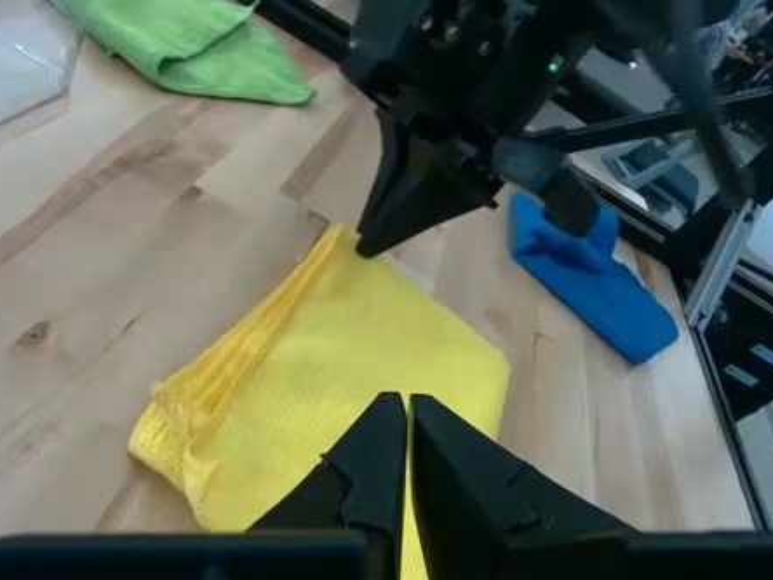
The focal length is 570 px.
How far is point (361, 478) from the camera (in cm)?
7.0
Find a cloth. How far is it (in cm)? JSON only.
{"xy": [347, 338], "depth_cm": 29.9}
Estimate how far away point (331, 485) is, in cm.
6.8
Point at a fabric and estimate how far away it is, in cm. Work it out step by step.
Location: (571, 263)
Endpoints: (517, 193), (676, 337)
Apparent size = sqrt((676 - 517)**2 + (337 - 193)**2) = 215 px
Real size ~ 17.9 cm
Depth = focal length * real size / apparent size = 570 * 17.9 / 215 = 47.5 cm
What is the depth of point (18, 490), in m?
0.183
